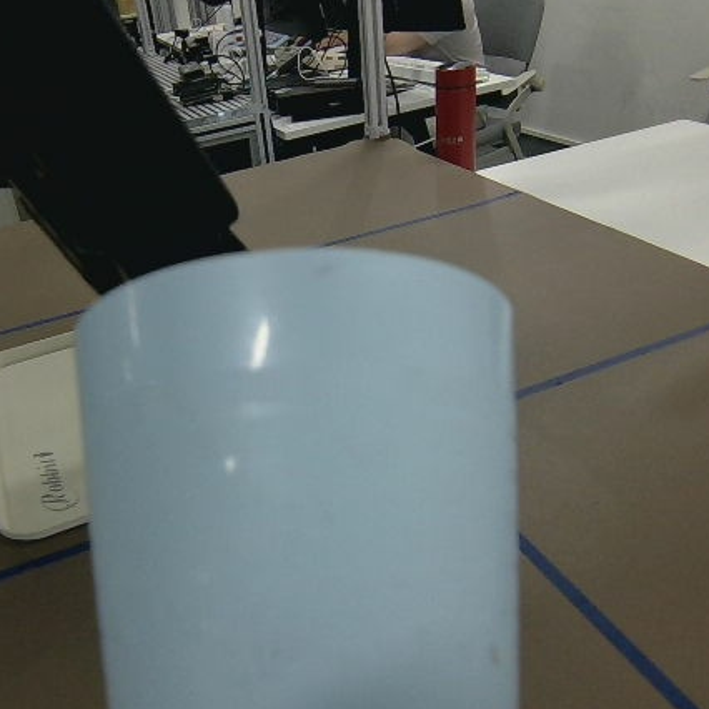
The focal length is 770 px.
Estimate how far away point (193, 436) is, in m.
0.132
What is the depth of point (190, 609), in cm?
13.2
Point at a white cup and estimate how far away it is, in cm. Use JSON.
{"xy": [300, 411], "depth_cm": 12.9}
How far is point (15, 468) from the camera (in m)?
0.637
